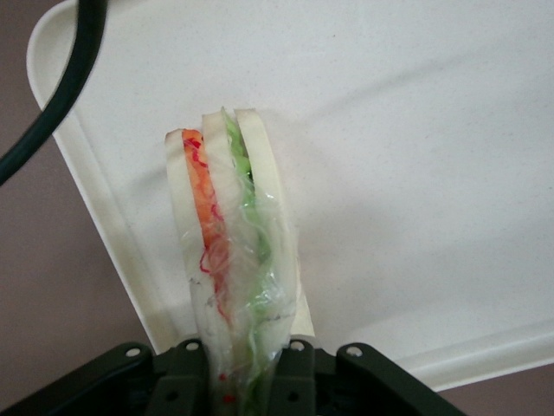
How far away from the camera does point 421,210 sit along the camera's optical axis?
0.19 metres

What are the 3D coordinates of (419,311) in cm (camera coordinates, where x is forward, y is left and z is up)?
(19.8, -8.3, -5.9)

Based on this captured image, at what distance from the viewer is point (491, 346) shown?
201 millimetres

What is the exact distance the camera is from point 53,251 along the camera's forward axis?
20.7cm

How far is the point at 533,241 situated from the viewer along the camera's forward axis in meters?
0.19

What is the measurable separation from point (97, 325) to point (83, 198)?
0.08 metres

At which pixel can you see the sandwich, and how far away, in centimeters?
(229, 251), 11.6 centimeters

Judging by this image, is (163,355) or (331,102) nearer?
(163,355)

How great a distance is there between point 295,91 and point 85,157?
0.12 meters

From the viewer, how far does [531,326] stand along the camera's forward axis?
0.646ft

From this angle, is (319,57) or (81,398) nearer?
(81,398)

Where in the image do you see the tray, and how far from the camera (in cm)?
(415, 156), 18.0 cm

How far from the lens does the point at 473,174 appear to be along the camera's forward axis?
0.594 feet

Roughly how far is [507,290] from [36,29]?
0.961 ft

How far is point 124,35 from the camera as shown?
17.6 centimetres

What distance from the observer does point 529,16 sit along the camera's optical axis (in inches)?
6.47

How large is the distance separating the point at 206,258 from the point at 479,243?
0.16 metres

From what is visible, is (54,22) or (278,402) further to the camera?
(54,22)

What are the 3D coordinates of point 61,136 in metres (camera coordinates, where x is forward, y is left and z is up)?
(0.186, 0.122, 0.042)
